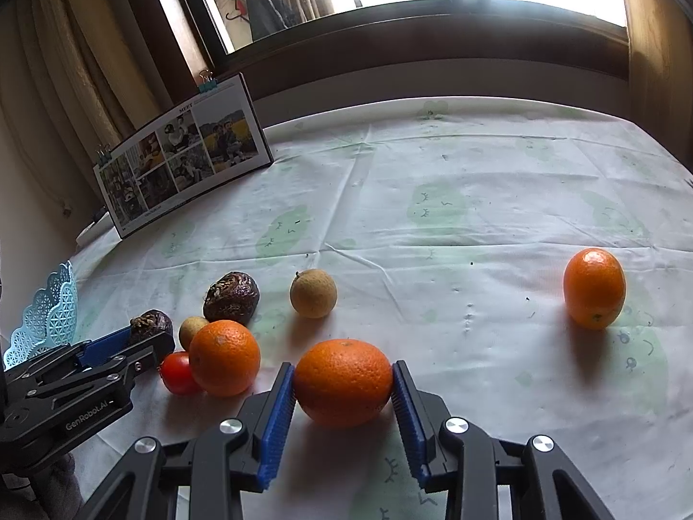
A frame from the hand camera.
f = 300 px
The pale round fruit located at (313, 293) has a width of 2.6 cm.
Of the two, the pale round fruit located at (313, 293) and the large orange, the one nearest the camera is the large orange.
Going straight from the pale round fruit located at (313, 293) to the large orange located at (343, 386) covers 6.4 cm.
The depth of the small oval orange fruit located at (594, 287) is 9.8 cm.
